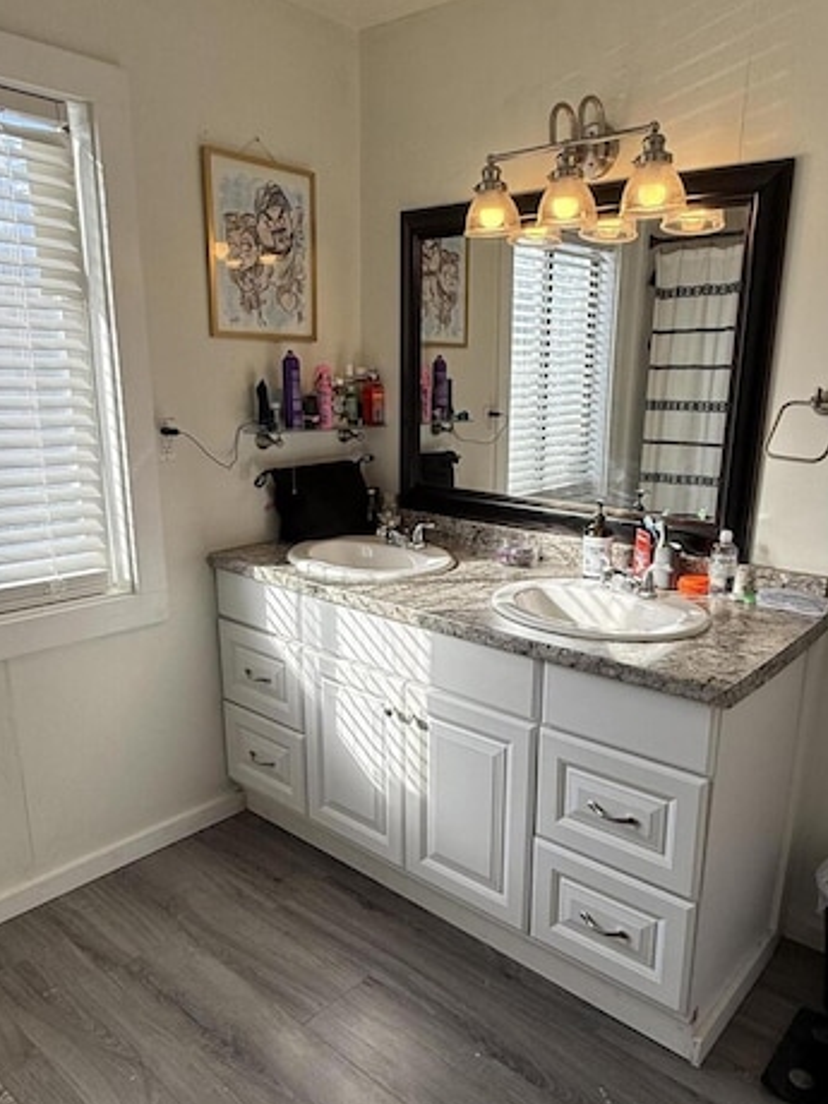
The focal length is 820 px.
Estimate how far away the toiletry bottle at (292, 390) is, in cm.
246.5
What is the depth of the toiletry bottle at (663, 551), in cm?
201.0
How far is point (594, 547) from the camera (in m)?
2.14
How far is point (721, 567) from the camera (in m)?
1.97
